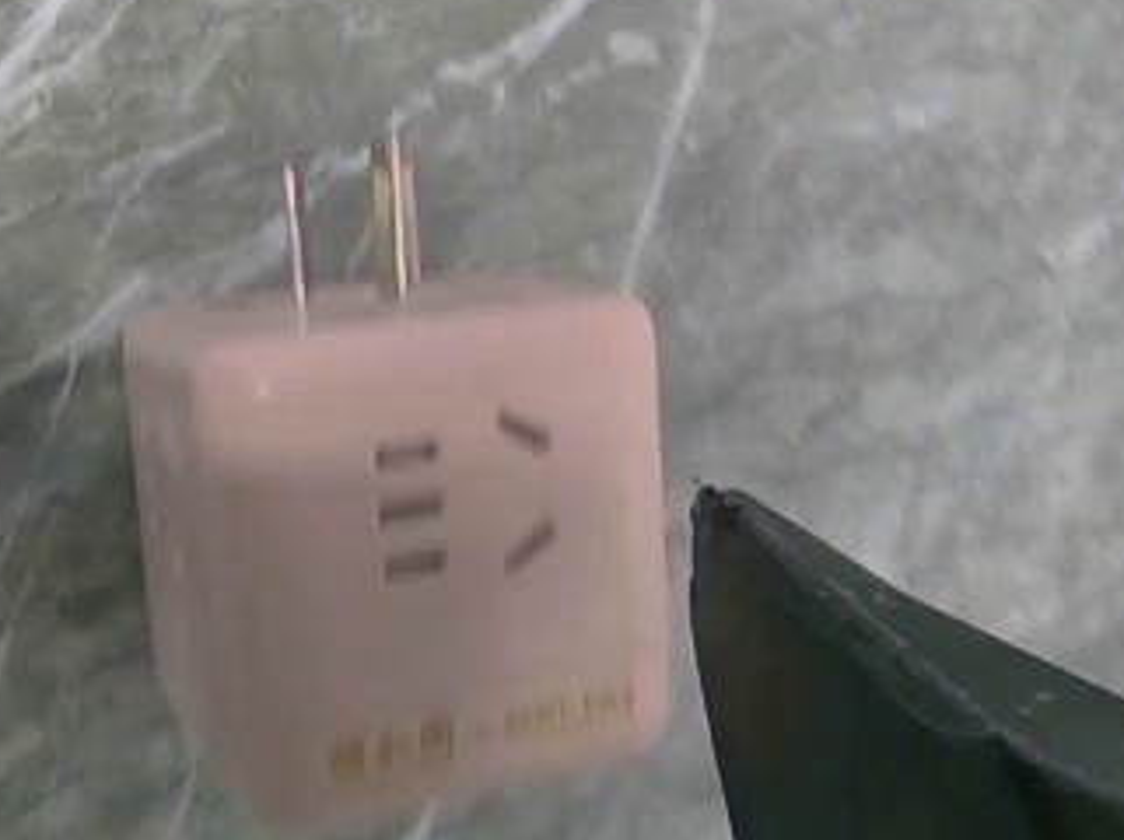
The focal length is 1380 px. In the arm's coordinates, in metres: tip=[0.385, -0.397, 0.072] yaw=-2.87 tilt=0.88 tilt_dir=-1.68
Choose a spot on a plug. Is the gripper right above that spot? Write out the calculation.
Plug: pixel (400, 551)
Where the gripper would land: (333, 511)
Gap right in the picture ≈ 0.008 m
Gap up in the picture ≈ -0.004 m
Picture right, in the arm's axes = (cos(yaw), sin(yaw)) = (cos(-2.87), sin(-2.87)) = (-0.963, -0.268)
Picture up, in the arm's axes = (-sin(yaw), cos(yaw)) = (0.268, -0.963)
Move = gap right × picture right + gap up × picture up = 0.008 × (-0.963, -0.268) + (-0.004) × (0.268, -0.963) = (-0.009, 0.002) m
New position = tip + move = (0.385, -0.397) + (-0.009, 0.002) = (0.376, -0.395) m
Distance to move = √((-0.009)² + 0.002²) = 0.009 m
Lined up (within 0.02 m)? 0.009 < 0.02, so yes
